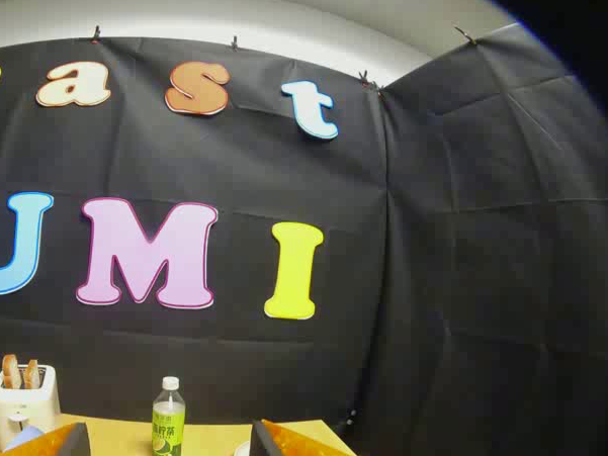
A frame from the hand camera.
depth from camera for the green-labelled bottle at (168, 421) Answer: About 41.9 centimetres.
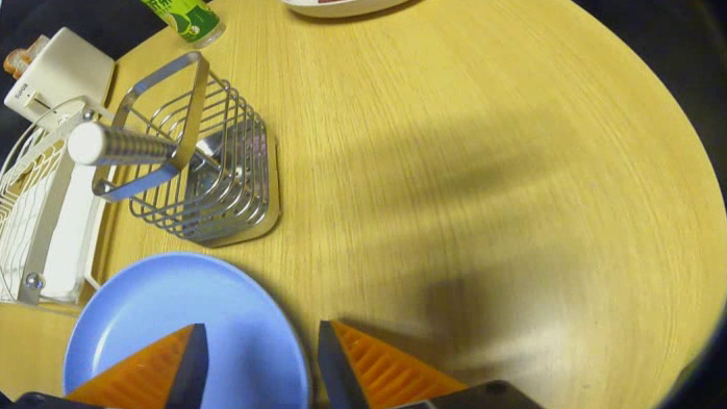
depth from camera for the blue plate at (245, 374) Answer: About 15.8 centimetres.
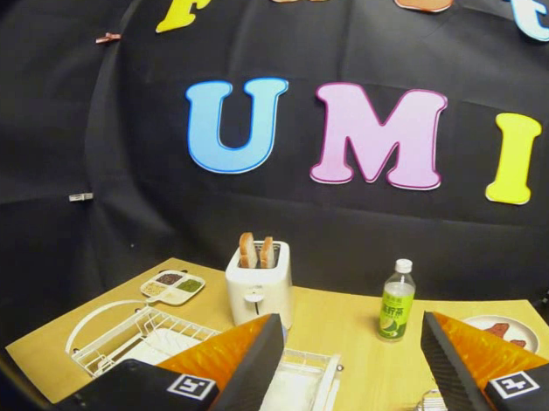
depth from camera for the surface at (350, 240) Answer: About 72.4 centimetres.
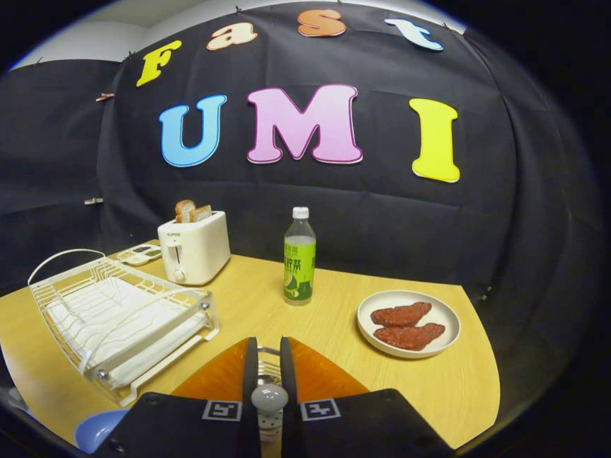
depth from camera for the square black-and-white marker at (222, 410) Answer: About 5.1 centimetres.
